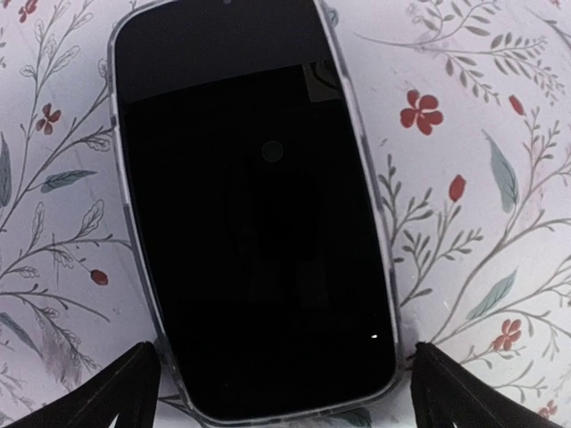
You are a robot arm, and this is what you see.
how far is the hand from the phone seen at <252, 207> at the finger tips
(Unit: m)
0.054
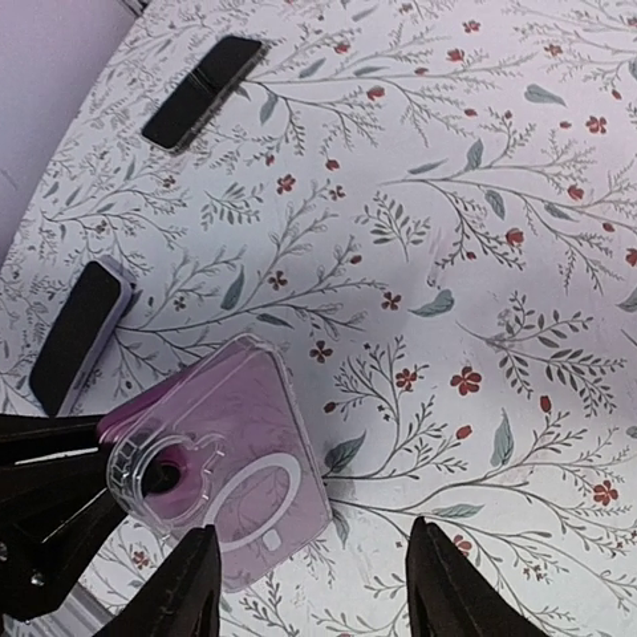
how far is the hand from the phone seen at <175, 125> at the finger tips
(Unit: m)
0.409
